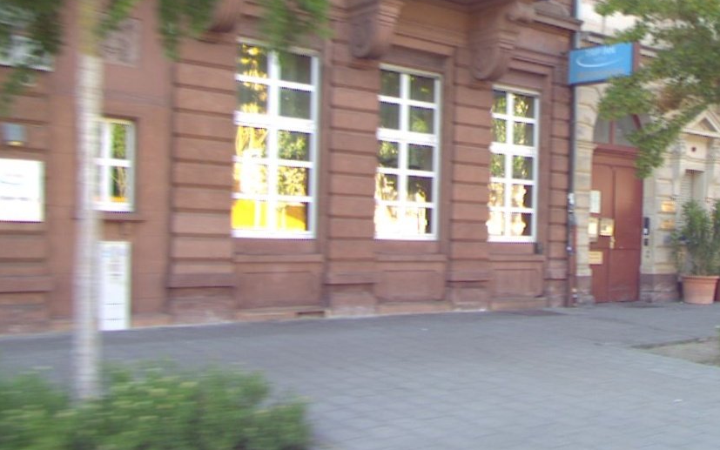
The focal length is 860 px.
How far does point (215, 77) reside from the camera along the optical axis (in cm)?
1145

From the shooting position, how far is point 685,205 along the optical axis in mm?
17131

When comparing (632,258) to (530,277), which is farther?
(632,258)

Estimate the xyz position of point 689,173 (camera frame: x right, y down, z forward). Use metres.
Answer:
(7.12, -1.07, 18.06)

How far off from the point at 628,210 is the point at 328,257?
725cm

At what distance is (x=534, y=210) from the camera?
15323 millimetres

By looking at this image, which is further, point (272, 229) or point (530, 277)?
point (530, 277)

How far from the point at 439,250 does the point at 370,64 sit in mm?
3065

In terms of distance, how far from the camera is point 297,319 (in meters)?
11.6

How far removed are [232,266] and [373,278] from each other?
222cm

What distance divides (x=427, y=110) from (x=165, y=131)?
4875mm

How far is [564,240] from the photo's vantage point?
15306 millimetres

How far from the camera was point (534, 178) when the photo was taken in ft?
50.4

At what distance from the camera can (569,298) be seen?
49.8 feet

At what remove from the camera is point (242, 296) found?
11818 mm

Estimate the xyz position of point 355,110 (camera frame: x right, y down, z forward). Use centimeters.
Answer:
(-4, -159, 1269)

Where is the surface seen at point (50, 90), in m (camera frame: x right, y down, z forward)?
(-3.51, -1.48, 10.38)

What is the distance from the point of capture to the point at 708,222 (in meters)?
16.6

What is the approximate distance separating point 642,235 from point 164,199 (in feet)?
33.3

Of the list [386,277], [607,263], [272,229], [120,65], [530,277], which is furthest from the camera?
[607,263]

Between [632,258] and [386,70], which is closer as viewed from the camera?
[386,70]

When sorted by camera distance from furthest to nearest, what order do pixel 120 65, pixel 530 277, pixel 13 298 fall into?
pixel 530 277 > pixel 120 65 > pixel 13 298

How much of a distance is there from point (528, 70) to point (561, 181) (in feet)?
6.50
